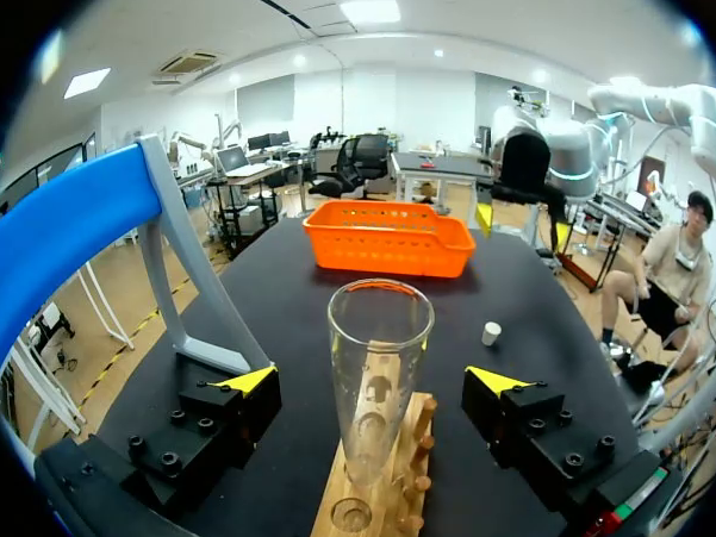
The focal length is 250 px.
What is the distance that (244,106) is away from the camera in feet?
15.462

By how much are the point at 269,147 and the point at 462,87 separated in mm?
4309

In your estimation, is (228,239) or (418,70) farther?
(418,70)

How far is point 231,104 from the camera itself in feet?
15.448

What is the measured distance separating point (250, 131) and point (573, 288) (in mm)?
6604

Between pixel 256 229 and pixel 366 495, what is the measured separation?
8.708 ft

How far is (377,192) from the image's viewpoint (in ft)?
12.340

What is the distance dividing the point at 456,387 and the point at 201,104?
6.240 metres

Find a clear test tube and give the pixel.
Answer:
(375,375)

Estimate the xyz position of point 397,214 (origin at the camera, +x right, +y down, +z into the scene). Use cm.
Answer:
(8.2, -11.3, 51.9)

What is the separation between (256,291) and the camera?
1.337 ft

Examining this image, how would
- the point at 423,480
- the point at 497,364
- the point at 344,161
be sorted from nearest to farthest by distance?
the point at 423,480 < the point at 497,364 < the point at 344,161

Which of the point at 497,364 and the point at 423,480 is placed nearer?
the point at 423,480

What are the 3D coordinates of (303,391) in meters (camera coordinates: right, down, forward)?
(-0.061, 0.132, 0.247)

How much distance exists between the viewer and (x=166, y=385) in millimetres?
231

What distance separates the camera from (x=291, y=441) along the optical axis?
0.638ft

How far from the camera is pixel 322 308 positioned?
1.203 ft

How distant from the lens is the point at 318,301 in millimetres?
380
